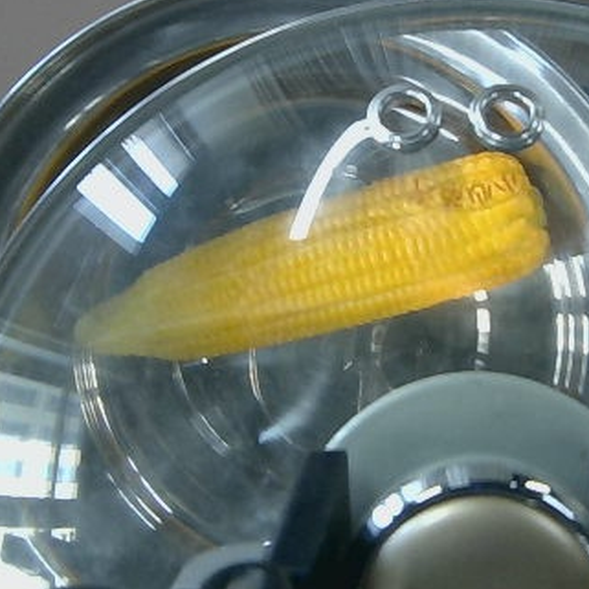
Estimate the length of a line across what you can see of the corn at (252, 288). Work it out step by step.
Real size ≈ 12.3 cm
Edge pixels: (77, 340), (539, 203)
Size in the image = sqrt((539 - 77)^2 + (340 - 203)^2) = 482 px
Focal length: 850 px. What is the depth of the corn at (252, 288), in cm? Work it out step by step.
Distance from the camera = focal length * real size / size in the image = 850 * 12.3 / 482 = 21.7 cm
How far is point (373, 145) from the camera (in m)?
0.218
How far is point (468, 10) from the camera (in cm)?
21.0
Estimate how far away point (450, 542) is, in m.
0.126
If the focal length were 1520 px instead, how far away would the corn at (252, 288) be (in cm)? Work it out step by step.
Distance from the camera = focal length * real size / size in the image = 1520 * 12.3 / 482 = 38.8 cm
